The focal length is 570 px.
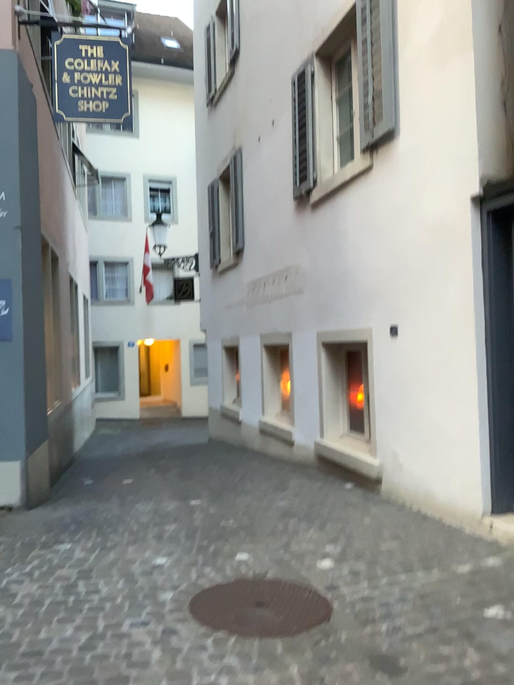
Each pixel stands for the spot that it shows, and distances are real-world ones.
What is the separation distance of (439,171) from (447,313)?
99cm

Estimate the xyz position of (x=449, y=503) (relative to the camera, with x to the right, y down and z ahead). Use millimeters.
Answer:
(1330, 1153, 3926)

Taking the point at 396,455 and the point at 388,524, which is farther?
the point at 396,455

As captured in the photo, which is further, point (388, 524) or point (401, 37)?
point (401, 37)

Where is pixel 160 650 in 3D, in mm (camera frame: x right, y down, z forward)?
(-389, 1289, 2340)

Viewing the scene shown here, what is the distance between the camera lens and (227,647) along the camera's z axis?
238cm

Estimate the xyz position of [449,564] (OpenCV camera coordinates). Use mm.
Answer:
(1093, 1294, 3225)

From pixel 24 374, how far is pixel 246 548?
2.34 m

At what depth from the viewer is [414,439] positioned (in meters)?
4.35

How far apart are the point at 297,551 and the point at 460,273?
6.88 ft

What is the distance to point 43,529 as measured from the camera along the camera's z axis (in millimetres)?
4016

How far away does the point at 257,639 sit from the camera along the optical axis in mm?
2461

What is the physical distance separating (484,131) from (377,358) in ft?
6.54

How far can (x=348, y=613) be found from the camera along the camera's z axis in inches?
107

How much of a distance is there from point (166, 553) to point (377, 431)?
2.19m

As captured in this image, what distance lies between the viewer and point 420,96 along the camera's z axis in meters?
4.18

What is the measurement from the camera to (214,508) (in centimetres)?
471

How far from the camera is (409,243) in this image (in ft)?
14.3

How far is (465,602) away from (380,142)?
353 cm

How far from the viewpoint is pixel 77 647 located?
2371mm
